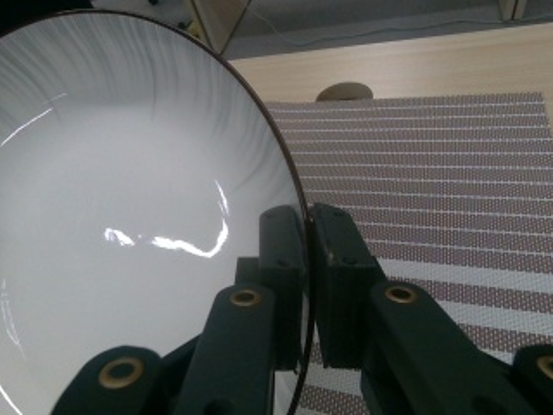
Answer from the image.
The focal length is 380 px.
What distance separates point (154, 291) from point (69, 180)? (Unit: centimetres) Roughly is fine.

Approx. 6 cm

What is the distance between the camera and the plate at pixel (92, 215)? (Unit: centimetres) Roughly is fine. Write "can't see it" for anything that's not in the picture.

Approx. 16 cm

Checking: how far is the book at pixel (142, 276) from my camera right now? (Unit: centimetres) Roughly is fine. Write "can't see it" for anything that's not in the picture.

can't see it

